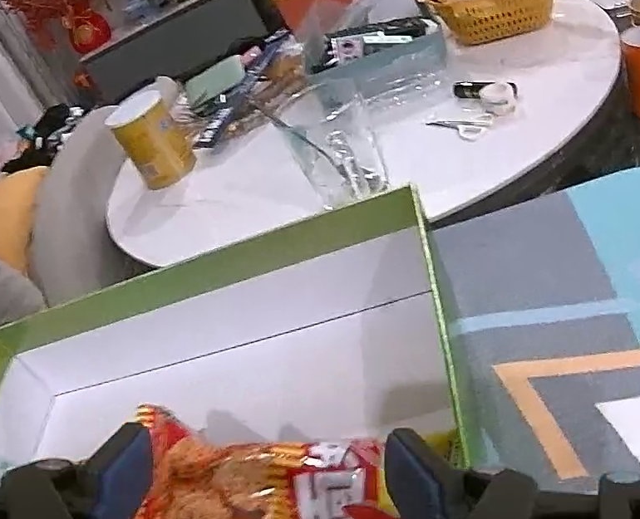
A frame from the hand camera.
Point [349, 502] nearer to the lens than point [55, 403]?
A: Yes
B: No
A
How far into the scene is point [447, 120], counting from the camera?
A: 46.5 cm
B: 67.2 cm
B
Work out which of point [298, 414] and point [199, 204] is closer to the camera.
A: point [199, 204]
B: point [298, 414]
B
Does point [328, 313] fall at a range of less than 70 cm from the camera?
A: No
B: Yes
B
